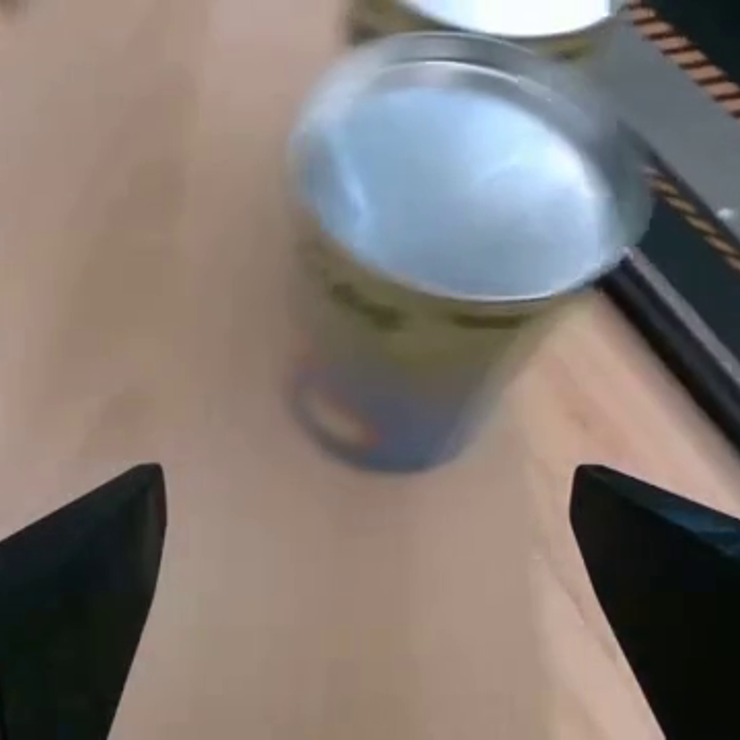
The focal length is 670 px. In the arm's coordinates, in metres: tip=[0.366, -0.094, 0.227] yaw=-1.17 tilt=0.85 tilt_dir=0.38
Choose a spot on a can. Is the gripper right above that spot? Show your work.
Can: pixel (465, 155)
Spot straight below the gripper: (344, 589)
Error right in the image ≈ 0.019 m
Error up in the image ≈ 0.068 m
Image right, in the arm's axes = (cos(yaw), sin(yaw)) = (cos(-1.17), sin(-1.17)) = (0.390, -0.921)
Image up, in the arm's axes = (-sin(yaw), cos(yaw)) = (0.921, 0.390)
Move = error right * image right + error up * image up = 0.019 * (0.390, -0.921) + 0.068 * (0.921, 0.390) = (0.070, 0.009) m
New position = tip + move = (0.366, -0.094) + (0.070, 0.009) = (0.436, -0.085) m
Distance to move = sqrt(0.070^2 + 0.009^2) = 0.071 m
Lined up (within 0.02 m)? 0.071 >= 0.02, so no
